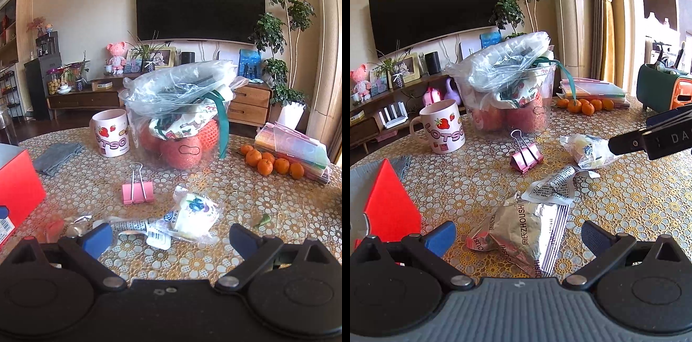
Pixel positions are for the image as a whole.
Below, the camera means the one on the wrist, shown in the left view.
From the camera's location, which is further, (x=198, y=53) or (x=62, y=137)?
(x=198, y=53)

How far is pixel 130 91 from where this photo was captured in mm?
358

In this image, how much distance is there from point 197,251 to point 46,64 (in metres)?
2.717

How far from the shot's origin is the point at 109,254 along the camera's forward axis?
23.7cm

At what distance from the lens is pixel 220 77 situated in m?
0.327

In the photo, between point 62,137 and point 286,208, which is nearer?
point 286,208

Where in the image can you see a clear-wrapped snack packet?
[194, 213]

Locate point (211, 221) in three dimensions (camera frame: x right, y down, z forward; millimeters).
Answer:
(52, 64, 242)

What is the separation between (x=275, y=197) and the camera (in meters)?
0.321

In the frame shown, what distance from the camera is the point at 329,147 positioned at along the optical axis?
1.219m

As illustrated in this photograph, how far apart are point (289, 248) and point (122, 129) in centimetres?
40.5

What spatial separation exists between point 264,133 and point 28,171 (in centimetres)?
51.8

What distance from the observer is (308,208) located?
0.293m

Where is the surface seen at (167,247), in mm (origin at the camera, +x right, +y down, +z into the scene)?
(-5, 97, 237)

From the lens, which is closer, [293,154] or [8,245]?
[8,245]

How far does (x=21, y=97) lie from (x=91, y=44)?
1426 mm

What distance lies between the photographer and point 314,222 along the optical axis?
0.265 m

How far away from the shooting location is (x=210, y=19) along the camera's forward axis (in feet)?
4.320
